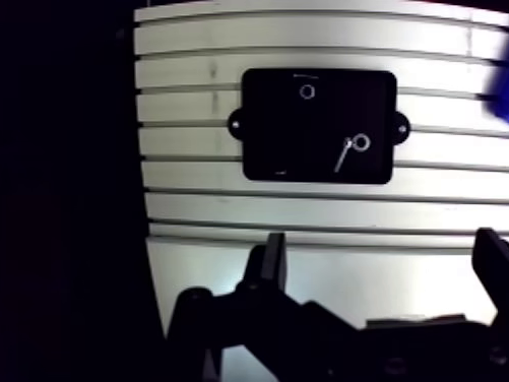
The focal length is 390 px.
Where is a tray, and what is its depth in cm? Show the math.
Pixel: (279, 132)
Edge pixels: (227, 122), (409, 128)
Apparent size = sqrt((409 - 227)^2 + (128 - 122)^2) = 182 px
Real size ≈ 24.4 cm
Depth = focal length * real size / apparent size = 390 * 24.4 / 182 = 52.3 cm
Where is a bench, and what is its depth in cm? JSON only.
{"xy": [290, 213], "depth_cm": 55.5}
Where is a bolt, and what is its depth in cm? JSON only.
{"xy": [342, 157], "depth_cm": 51.4}
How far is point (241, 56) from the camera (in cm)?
49.1
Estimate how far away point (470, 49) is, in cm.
46.9
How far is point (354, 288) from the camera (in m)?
0.58
